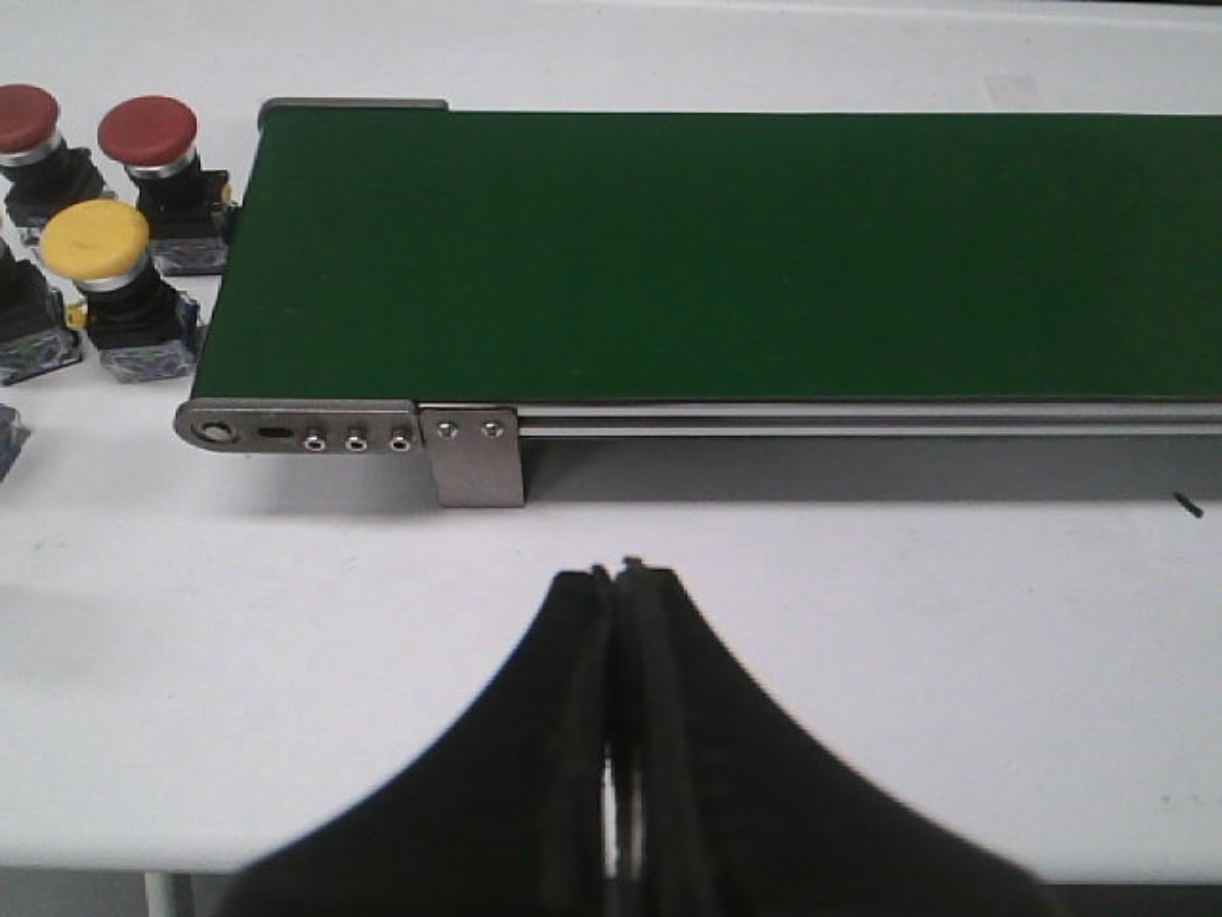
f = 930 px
Right or left? Which way must the round yellow mushroom-cap button at pixel (96, 239) be moved for it to appear horizontally centred in the photo? Return JSON. Answer: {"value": "right"}
Please say whether the red button at pixel (146, 132) is narrow enough for gripper fingers that open to 20 mm. Return JSON. Answer: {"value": false}
For the red button at pixel (146, 132) to end up horizontally centred in the image, which way sideways does it need to move? Return JSON. Answer: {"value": "right"}
